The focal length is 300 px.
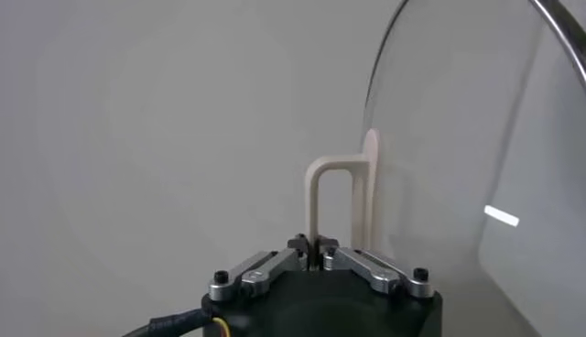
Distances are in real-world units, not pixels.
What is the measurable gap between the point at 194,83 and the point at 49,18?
275 mm

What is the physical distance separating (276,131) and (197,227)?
0.266 m

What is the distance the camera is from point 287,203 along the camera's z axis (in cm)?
59.7

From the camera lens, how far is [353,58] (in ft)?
1.675

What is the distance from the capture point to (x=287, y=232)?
2.018 ft

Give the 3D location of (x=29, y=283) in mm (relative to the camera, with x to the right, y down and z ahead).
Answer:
(-625, 262, 699)

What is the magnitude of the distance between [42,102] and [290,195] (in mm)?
510

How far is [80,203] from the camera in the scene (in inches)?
24.67

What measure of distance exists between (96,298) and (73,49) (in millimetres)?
545

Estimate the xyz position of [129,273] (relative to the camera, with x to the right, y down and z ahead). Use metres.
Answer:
(-0.374, 0.229, 0.671)

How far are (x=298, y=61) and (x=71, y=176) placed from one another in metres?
0.512

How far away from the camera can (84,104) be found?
0.567 m

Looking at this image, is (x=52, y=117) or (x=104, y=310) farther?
(x=104, y=310)

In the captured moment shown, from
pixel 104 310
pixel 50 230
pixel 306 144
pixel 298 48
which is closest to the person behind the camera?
pixel 298 48

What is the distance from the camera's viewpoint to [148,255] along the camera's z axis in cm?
65.5

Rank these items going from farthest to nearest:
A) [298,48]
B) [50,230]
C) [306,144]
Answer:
[50,230] > [306,144] > [298,48]

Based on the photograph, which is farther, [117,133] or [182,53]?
[117,133]

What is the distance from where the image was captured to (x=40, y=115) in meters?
0.578

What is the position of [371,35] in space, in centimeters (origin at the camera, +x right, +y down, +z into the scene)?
(12.5, -22.6, 49.8)

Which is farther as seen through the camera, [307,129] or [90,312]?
[90,312]

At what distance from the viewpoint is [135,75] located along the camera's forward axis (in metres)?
0.547

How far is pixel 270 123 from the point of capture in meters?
0.555

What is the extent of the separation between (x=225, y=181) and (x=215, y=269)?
0.206 metres
